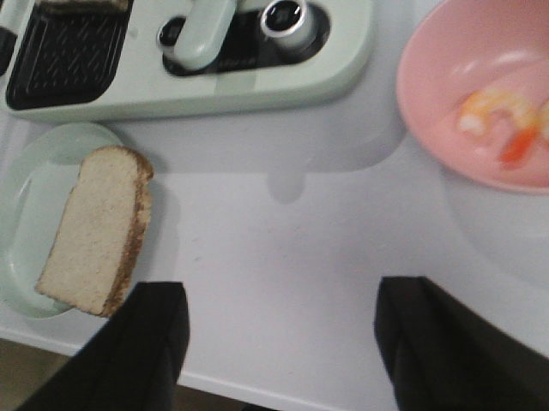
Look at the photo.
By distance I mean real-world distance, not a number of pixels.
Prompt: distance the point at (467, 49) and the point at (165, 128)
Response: Roughly 258mm in a straight line.

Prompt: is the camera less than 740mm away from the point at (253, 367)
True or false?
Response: true

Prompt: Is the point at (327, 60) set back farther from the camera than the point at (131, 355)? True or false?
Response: true

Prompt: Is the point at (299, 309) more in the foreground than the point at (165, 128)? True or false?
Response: true

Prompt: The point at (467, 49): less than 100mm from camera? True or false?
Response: false

